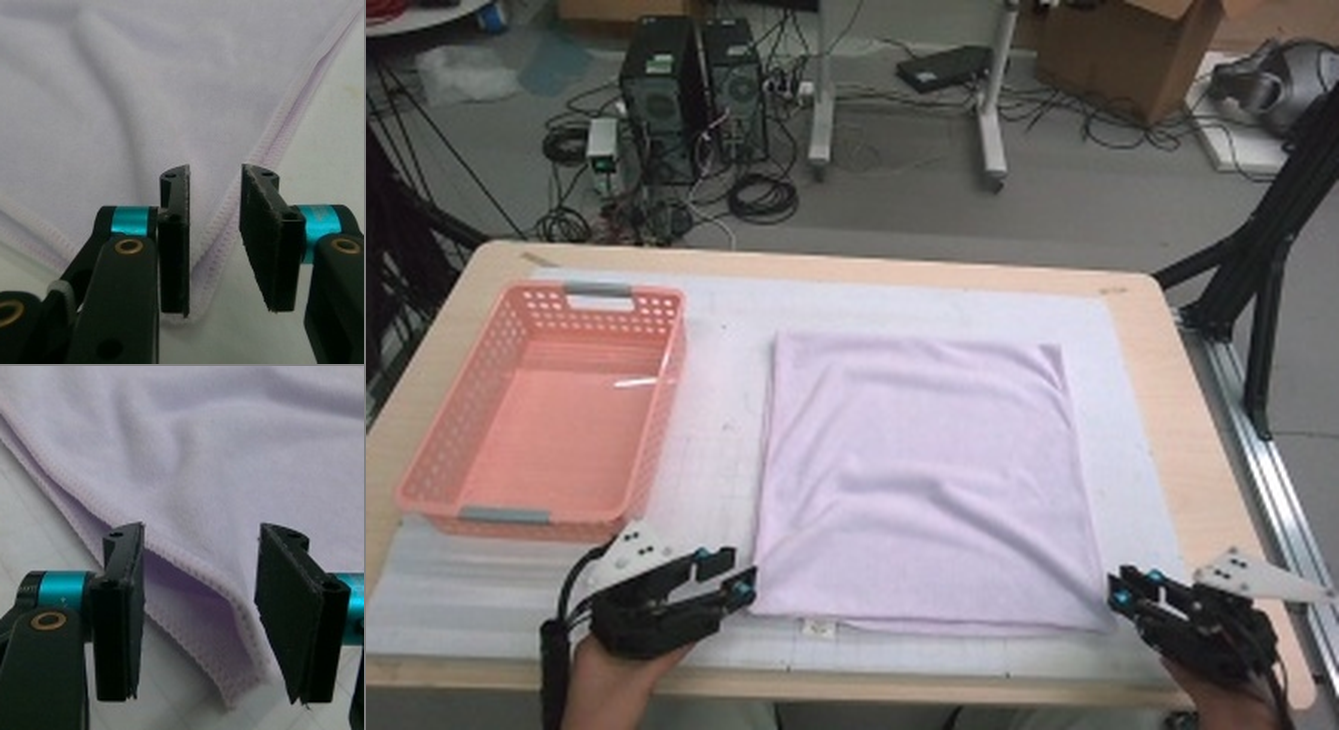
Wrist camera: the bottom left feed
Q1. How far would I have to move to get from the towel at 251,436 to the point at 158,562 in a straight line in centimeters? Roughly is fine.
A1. 13 centimeters

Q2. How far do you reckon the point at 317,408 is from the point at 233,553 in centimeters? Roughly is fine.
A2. 20 centimeters

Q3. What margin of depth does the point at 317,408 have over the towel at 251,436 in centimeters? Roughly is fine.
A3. 7 centimeters

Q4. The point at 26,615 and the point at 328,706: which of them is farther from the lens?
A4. The point at 328,706

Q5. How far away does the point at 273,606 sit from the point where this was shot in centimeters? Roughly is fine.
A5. 10 centimeters

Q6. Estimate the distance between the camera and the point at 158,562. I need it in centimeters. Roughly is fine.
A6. 15 centimeters

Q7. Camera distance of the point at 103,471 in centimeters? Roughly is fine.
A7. 18 centimeters

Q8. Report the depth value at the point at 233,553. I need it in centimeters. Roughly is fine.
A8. 17 centimeters

